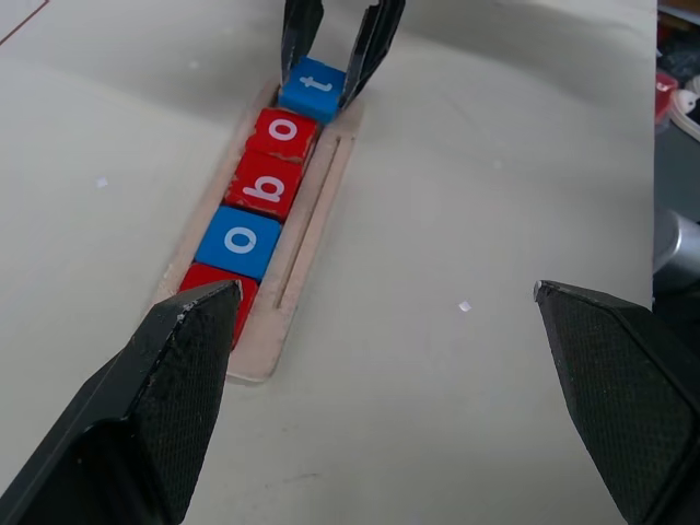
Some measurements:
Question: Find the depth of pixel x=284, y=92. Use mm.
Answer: 226mm or so.

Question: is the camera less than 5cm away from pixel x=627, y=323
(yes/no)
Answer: No.

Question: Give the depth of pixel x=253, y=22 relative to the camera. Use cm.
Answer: Somewhere near 25.8cm.

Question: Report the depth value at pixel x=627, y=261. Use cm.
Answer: Looks like 22.9cm.

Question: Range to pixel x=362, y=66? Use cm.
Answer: 22.0cm or so.

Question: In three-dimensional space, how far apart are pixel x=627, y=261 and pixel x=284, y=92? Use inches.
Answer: Roughly 8.0in.

